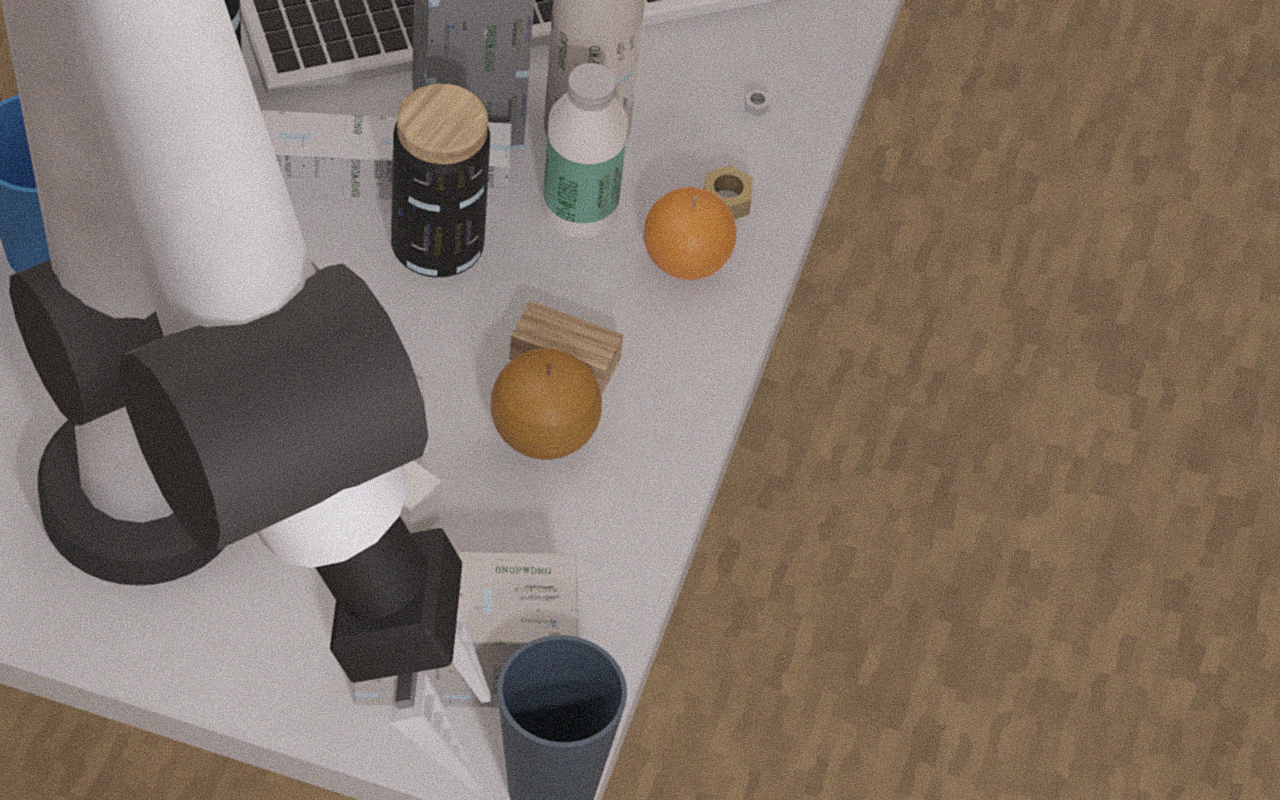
How far apart, point to point, are the bottle at (585, 154) and the cup at (560, 709), in cm?
Answer:
40 cm
How far is the cup at (560, 709) from where the picture was taken, in cm?
Answer:
203 cm
The nut at (757, 97) closer than 500 cm to the lens? (yes/no)
Answer:
yes
In this picture, how far from the camera is the bottle at (585, 154), in cm?
Answer:
222 cm
Of the two, the surface at (690, 374) and the surface at (358, 646), which is closest to the camera?
Answer:
the surface at (358, 646)
Which is the closer of the two, the surface at (136, 465) or the surface at (1127, 427)?
Answer:
the surface at (136, 465)
In this picture, how far from the camera is the surface at (528, 757), in cm?
Answer:
196 cm
The surface at (301, 194) — depth, in cm?
Answer:
230 cm
